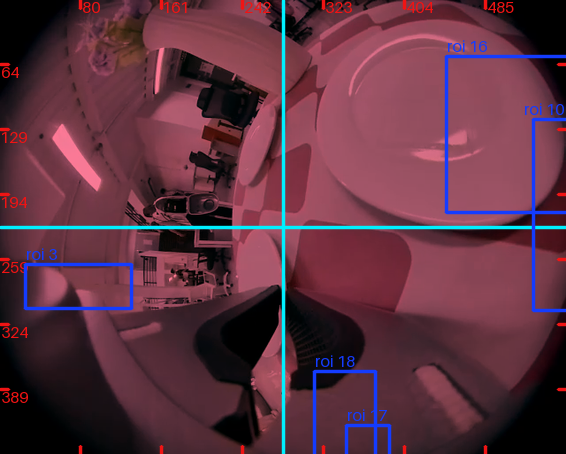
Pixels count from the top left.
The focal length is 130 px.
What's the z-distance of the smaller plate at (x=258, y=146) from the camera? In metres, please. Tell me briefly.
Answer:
Maybe 0.19 m.
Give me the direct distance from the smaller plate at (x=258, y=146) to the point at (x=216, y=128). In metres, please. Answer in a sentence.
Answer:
It's about 3.59 m.
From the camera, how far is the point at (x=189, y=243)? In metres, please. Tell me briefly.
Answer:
About 2.52 m.
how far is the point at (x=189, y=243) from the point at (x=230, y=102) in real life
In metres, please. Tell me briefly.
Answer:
About 2.72 m.
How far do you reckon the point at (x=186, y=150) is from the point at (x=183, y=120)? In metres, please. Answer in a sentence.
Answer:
I'd say 0.82 m.
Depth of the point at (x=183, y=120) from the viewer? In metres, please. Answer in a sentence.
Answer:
I'd say 2.32 m.
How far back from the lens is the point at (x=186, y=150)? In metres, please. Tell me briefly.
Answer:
About 2.97 m from the camera.
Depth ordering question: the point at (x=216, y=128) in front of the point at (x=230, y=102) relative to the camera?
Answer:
No.
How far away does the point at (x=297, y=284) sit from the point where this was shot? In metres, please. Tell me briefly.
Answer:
Estimated at 0.11 m.
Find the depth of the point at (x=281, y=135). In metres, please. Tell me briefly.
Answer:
Approximately 0.16 m.
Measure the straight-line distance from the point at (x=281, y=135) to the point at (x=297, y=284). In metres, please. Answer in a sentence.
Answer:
I get 0.18 m.
